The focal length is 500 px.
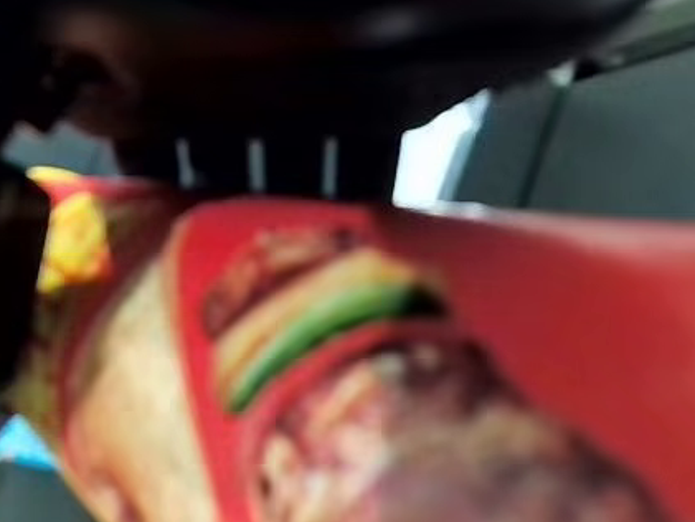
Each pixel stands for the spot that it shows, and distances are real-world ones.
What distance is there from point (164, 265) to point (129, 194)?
23mm

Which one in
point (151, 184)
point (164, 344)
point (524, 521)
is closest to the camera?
point (524, 521)

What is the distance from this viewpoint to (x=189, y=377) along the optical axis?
6.4 centimetres

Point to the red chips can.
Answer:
(408, 408)

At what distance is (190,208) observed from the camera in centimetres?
7.6

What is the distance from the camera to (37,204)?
3.13 inches

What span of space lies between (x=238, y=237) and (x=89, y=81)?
0.03 meters

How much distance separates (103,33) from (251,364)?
4.4 centimetres

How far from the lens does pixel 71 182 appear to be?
3.83 inches

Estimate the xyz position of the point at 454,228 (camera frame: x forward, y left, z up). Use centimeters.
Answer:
(6.4, -1.3, 0.4)

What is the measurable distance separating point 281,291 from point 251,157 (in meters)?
0.03

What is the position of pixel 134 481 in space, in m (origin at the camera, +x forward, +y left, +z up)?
(0.068, 0.030, -0.031)

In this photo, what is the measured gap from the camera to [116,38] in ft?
0.18

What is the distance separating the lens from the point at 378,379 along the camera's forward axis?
55 mm

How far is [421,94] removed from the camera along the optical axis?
0.221ft

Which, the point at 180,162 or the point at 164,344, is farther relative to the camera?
the point at 180,162

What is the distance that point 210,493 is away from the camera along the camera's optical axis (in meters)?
0.06
